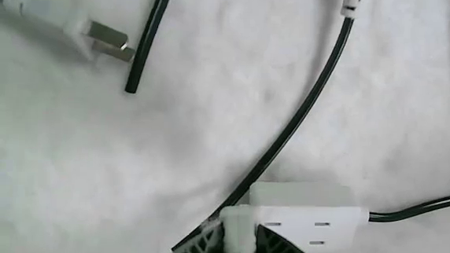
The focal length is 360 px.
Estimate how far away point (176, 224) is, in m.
0.18
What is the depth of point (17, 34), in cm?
14.5
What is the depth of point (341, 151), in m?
0.17
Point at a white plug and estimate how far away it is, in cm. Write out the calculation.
Pixel: (65, 22)
Edges: (56, 39), (76, 5)
Span in pixels = √((76 - 56)² + (39 - 5)²) = 39 px
Real span ≈ 1.6 cm
Distance = focal length × real span / span in pixels = 360 × 1.6 / 39 = 14.8 cm
